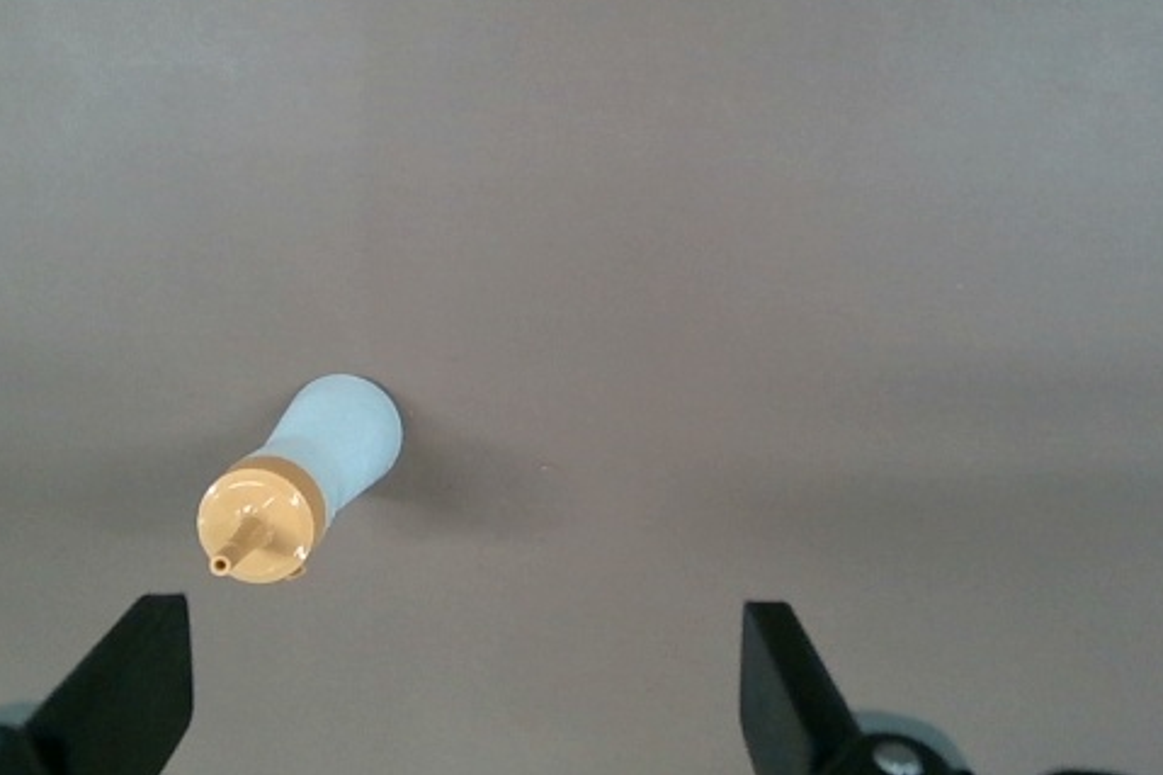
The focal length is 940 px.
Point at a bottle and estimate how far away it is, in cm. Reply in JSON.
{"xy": [268, 511], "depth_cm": 40.8}
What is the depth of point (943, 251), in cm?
53.6
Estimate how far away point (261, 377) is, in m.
0.566
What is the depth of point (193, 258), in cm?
56.0
